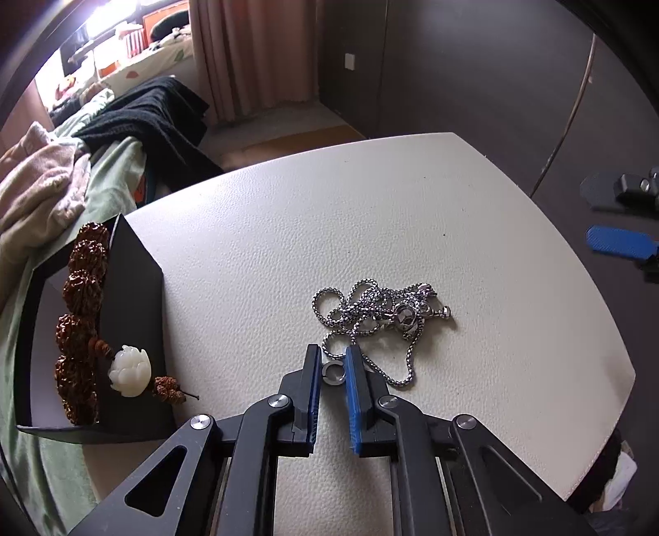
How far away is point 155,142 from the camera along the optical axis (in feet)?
1.317

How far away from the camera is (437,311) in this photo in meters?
0.139

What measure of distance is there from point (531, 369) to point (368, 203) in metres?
0.164

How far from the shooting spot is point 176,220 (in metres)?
0.177

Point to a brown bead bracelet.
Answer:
(82, 289)

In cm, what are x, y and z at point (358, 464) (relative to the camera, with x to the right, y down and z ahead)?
(1.3, 8.4, 9.8)

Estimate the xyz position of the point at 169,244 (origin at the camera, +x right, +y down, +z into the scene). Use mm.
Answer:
(-124, -32, 164)

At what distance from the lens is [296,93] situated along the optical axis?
3.876 feet

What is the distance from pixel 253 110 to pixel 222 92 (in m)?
0.245

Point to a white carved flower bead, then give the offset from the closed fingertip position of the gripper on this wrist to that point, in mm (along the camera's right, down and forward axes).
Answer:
[129, 371], offset (-70, -5, -67)

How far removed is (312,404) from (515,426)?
11.9cm

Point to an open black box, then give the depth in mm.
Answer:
(136,289), 108 mm

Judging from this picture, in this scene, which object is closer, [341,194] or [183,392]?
[183,392]

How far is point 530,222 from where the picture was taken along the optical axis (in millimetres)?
177

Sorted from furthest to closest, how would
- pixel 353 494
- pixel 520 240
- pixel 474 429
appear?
1. pixel 520 240
2. pixel 353 494
3. pixel 474 429

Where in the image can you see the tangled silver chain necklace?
[371,313]

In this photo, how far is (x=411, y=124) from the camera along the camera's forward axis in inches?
29.17

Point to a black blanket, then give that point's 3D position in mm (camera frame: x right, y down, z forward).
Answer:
(157, 120), at (-427, -408, 409)

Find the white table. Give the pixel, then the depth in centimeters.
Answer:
(330, 206), 18.1 centimeters

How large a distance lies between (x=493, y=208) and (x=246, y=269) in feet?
0.683

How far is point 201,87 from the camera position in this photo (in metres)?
0.886

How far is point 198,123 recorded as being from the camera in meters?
0.766

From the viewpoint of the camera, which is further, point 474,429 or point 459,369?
point 459,369
